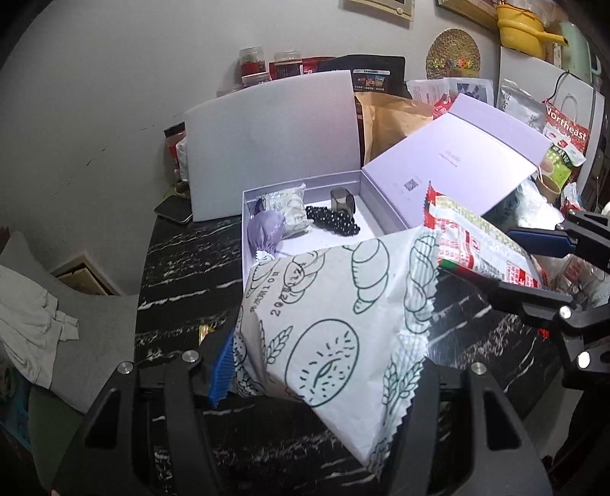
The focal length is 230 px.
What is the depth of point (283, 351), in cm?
6.8
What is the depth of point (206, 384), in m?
0.061
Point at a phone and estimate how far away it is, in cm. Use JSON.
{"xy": [174, 210], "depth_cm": 47.7}
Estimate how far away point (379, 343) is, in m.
0.060
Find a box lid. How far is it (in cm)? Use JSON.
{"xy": [458, 164], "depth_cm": 27.7}
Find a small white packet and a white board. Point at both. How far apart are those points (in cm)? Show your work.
Small white packet: at (288, 208), depth ~ 36.8 cm
White board: at (275, 145), depth ~ 39.2 cm
Gap in the image plane ~ 12.4 cm
Depth gap = 39.2 - 36.8 = 2.4 cm
Distance = sqrt(gap in the image plane**2 + depth gap**2) = sqrt(12.4**2 + 2.4**2) = 12.6 cm
